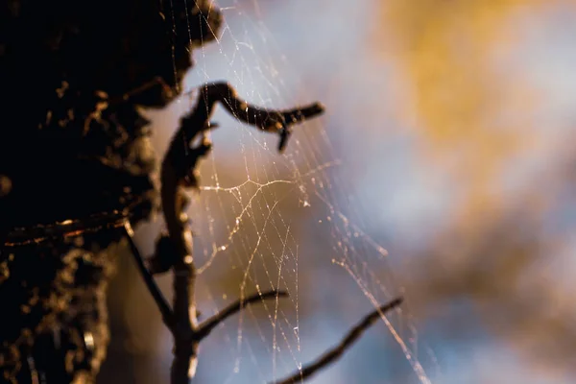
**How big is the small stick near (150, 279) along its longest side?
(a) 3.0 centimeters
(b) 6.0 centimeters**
(a) 3.0 centimeters

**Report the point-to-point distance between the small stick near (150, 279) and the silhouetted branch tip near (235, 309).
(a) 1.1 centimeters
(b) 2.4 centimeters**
(b) 2.4 centimeters

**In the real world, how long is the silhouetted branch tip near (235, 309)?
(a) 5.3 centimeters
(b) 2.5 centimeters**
(b) 2.5 centimeters

